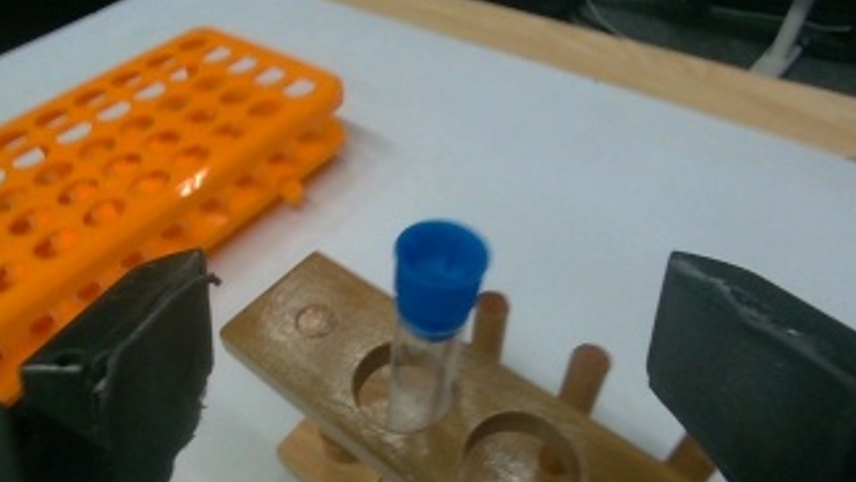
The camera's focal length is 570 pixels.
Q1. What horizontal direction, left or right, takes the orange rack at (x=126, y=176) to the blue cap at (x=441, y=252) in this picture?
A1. Right

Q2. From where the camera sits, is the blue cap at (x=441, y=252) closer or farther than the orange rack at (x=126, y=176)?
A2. Closer

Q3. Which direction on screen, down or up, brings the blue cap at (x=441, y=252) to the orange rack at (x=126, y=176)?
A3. Up

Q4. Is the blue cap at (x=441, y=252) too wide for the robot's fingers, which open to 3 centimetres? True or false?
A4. False

